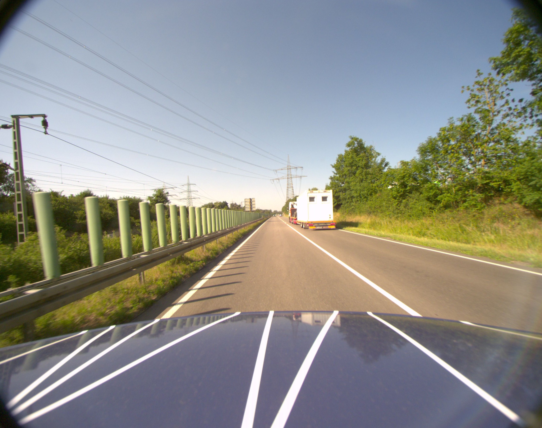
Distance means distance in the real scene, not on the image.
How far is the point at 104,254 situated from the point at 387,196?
2079 cm

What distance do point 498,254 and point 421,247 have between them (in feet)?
7.24

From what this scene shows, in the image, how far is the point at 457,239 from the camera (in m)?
9.01

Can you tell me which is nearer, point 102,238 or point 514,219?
point 102,238

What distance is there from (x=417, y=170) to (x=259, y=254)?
1201 centimetres

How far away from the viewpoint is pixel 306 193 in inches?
679

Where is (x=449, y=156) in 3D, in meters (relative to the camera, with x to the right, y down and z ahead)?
(10.28, -3.42, 11.00)

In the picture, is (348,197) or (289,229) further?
(348,197)

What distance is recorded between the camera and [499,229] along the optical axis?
8.72m

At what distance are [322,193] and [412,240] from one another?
694 cm

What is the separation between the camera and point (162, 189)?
59052 millimetres

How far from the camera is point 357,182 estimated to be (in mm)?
24333

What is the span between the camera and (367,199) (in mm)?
21917

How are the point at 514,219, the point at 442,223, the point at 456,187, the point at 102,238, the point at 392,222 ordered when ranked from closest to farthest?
the point at 102,238 → the point at 514,219 → the point at 442,223 → the point at 456,187 → the point at 392,222

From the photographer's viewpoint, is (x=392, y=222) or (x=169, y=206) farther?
(x=169, y=206)

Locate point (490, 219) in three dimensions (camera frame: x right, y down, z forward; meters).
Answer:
(10.86, 0.19, 9.48)

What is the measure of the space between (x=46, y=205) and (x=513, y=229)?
164ft

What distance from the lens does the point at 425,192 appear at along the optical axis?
43.8 feet

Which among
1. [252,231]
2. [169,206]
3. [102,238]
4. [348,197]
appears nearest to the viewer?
[102,238]

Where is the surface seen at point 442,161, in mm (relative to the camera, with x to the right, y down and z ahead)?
(10376, -3319, 11608)

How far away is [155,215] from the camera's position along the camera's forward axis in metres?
5.16

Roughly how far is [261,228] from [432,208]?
51.9ft

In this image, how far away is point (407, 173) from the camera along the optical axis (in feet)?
48.0
